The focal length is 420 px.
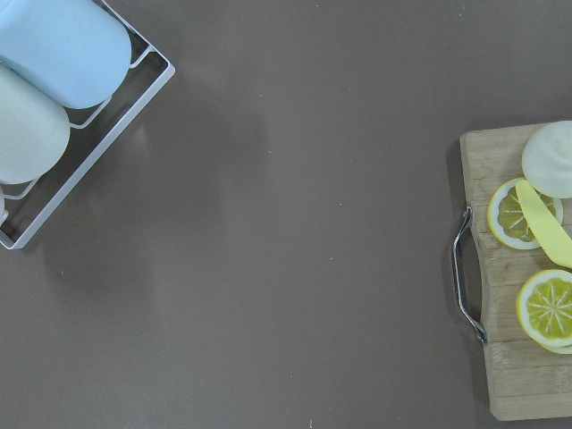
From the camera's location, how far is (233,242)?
14.80 inches

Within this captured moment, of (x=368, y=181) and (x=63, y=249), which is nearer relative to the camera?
(x=368, y=181)

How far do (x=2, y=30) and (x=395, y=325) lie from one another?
0.349 meters

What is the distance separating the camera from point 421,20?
0.366m

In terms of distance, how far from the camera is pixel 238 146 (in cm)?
37.8

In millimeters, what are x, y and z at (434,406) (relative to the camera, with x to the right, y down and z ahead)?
(127, 162, 356)

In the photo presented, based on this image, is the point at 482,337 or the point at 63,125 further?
the point at 482,337

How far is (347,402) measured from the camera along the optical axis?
0.362 m

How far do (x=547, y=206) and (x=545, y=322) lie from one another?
0.297 feet

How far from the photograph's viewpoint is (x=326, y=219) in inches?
14.52

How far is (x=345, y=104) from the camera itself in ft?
1.215

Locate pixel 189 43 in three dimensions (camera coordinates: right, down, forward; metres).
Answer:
(-0.089, -0.161, 0.385)

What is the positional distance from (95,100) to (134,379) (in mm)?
246

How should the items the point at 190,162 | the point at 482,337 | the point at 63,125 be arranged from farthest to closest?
the point at 190,162 > the point at 482,337 > the point at 63,125

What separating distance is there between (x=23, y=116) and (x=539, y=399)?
43.8 cm

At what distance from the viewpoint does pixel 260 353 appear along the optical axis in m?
0.371

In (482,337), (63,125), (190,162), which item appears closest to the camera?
(63,125)

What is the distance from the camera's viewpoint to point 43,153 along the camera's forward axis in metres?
0.295

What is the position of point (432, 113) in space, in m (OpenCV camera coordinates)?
(0.127, -0.090, 0.363)

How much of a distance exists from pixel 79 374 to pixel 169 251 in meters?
0.142

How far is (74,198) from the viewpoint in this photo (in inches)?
15.39

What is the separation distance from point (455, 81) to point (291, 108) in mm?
144

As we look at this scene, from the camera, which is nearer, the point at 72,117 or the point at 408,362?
the point at 408,362
